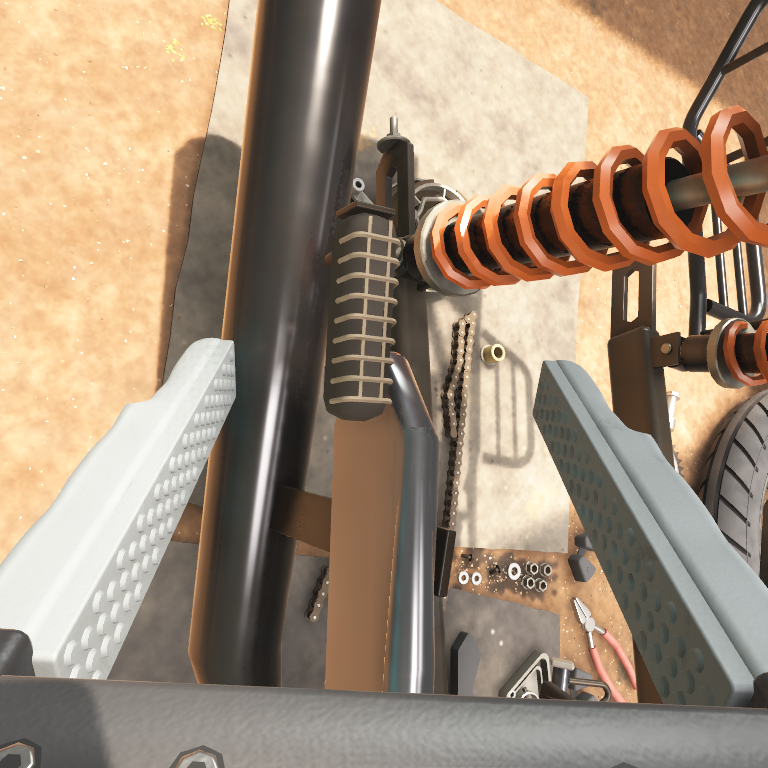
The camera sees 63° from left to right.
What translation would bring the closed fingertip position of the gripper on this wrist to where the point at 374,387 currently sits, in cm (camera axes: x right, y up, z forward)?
(-0.5, -0.3, 8.4)

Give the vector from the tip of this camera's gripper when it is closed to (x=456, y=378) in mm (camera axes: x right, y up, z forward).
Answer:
(95, 6, 656)

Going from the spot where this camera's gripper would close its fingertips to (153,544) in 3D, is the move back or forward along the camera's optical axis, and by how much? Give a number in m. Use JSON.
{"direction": "back", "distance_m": 0.063}

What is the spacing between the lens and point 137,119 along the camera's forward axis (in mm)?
686

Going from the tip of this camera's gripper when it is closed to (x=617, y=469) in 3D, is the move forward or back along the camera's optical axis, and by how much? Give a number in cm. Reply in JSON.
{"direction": "back", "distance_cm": 4.9}

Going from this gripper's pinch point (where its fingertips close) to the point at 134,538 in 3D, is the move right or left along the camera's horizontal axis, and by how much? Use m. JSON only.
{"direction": "left", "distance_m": 0.040}

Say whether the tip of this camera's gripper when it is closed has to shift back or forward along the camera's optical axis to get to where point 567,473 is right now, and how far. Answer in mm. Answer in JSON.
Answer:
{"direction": "back", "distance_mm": 28}

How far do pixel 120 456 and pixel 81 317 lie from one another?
586 mm

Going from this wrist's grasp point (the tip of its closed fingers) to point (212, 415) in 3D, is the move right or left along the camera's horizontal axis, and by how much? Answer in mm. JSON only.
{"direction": "left", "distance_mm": 40}

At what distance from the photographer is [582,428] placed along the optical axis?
0.437 feet

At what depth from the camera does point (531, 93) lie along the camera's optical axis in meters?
1.002

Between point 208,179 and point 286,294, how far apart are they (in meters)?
0.368

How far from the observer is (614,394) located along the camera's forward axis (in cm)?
56.0

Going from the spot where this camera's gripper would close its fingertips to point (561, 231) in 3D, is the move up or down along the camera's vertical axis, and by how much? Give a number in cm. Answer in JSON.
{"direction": "up", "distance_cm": 6.3}

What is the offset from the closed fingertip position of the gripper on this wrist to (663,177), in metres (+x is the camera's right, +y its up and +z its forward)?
(0.100, 0.073, 0.056)

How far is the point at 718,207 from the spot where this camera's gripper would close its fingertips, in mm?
129

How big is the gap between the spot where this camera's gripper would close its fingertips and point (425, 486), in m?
0.105

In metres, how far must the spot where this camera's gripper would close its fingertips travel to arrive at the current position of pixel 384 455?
0.114

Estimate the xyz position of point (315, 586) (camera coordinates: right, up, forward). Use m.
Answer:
(-0.077, -0.228, 0.704)

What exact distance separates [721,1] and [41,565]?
1720 mm
